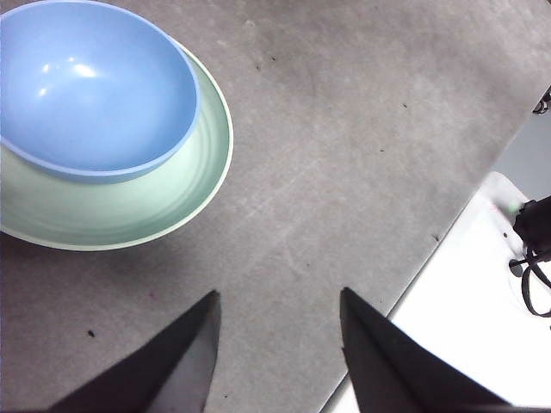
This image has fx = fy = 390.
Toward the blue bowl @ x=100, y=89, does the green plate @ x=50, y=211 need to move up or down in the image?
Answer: up
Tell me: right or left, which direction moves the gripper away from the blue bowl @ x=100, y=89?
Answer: right
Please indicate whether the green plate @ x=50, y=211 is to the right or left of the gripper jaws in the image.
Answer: left
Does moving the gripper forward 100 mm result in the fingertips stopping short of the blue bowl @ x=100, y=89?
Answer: Yes
